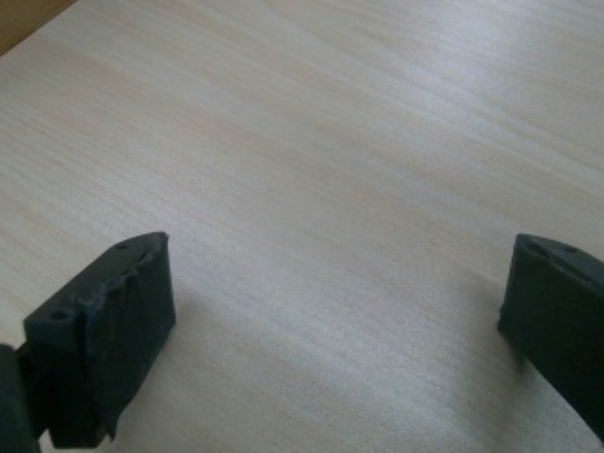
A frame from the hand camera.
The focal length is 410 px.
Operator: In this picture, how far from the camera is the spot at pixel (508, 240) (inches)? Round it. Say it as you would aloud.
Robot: Five inches.
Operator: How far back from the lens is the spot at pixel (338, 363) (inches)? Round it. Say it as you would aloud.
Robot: Four inches.
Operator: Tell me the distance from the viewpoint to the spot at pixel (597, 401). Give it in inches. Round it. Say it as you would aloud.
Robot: Three inches.
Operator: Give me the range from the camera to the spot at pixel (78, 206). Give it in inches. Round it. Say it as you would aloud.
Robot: Five inches.
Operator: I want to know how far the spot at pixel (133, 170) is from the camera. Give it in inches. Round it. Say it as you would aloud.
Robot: Five inches.
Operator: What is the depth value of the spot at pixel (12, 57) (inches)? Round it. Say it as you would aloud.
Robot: Six inches.
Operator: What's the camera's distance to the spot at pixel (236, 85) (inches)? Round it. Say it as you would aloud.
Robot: Six inches.
